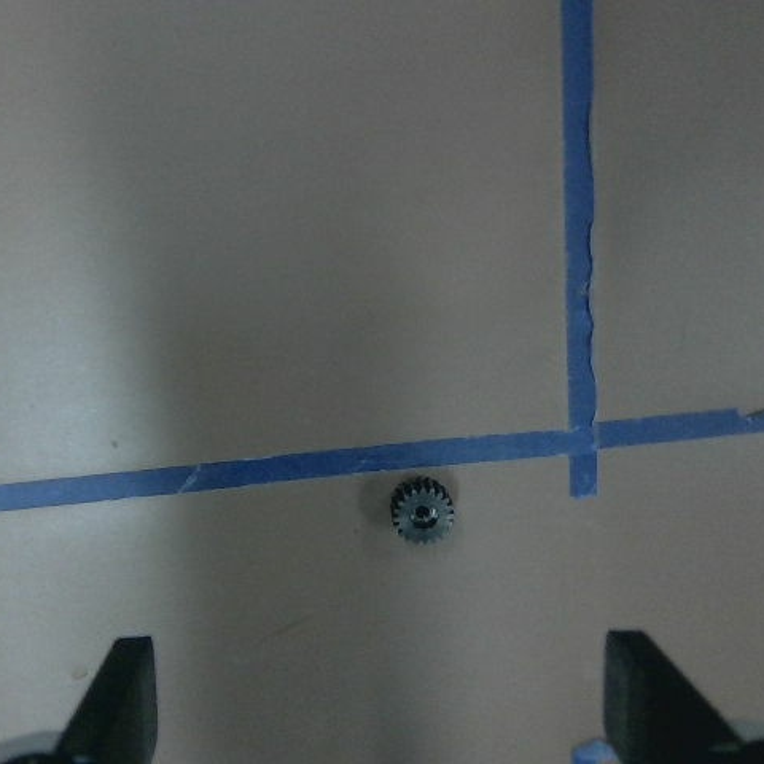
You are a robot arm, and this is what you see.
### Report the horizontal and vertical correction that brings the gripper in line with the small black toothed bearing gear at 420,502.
2.2 cm right, 0.6 cm up.

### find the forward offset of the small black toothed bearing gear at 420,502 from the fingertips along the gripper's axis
Roughly 9.5 cm.

